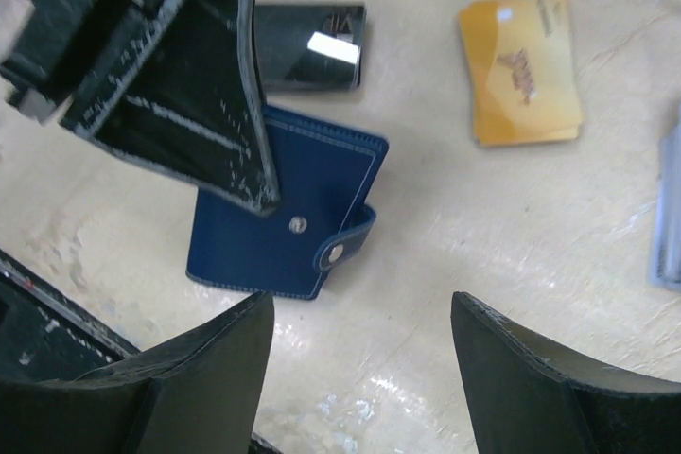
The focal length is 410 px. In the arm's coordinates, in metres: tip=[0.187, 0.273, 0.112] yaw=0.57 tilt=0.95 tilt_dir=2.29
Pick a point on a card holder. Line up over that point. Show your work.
Card holder: pixel (274, 253)
Spot straight below the gripper: (400, 296)
Offset right in the picture ≈ -0.056 m
Offset up in the picture ≈ 0.023 m
Picture right, in the arm's axes = (cos(yaw), sin(yaw)) = (cos(0.57), sin(0.57)) = (0.842, 0.540)
Picture up, in the arm's axes = (-sin(yaw), cos(yaw)) = (-0.540, 0.842)
Move = offset right × picture right + offset up × picture up = -0.056 × (0.842, 0.540) + 0.023 × (-0.540, 0.842) = (-0.060, -0.011) m
New position = tip + move = (0.187, 0.273) + (-0.060, -0.011) = (0.127, 0.262) m
Distance to move = √((-0.060)² + (-0.011)²) = 0.061 m
Lined up before moving (within 0.02 m)? 0.061 ≥ 0.02, so no
